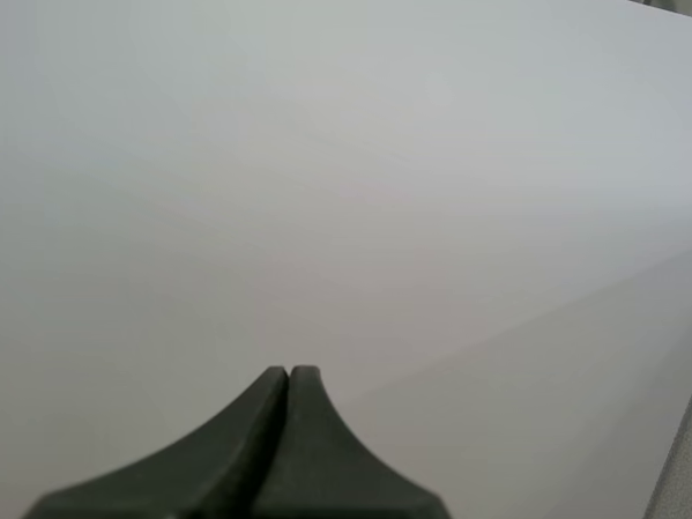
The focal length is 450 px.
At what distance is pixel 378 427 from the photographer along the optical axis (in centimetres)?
46.0

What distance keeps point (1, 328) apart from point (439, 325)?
42.2 centimetres

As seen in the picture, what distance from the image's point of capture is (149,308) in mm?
425

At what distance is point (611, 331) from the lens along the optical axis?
453mm

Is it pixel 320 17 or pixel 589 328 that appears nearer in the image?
pixel 320 17

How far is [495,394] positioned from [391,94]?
1.025ft

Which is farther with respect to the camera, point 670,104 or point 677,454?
point 677,454

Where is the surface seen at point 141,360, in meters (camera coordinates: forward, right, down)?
(0.436, -0.200, 0.098)

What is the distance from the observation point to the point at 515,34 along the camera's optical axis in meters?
0.396

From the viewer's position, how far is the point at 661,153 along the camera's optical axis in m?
0.424

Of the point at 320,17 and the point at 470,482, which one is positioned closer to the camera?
the point at 320,17

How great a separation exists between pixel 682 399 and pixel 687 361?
0.140ft

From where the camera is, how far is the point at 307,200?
41.3cm

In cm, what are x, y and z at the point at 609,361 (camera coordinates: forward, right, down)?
(45.9, 27.0, 10.5)

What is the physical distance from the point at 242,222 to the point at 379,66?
0.607ft

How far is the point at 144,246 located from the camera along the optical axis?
414 mm

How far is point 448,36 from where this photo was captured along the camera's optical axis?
393 millimetres

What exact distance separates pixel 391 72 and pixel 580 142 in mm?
188

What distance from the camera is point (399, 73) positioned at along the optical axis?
0.396m

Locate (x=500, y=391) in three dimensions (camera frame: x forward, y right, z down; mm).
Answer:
(459, 158, 135)

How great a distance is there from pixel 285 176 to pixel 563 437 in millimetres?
393
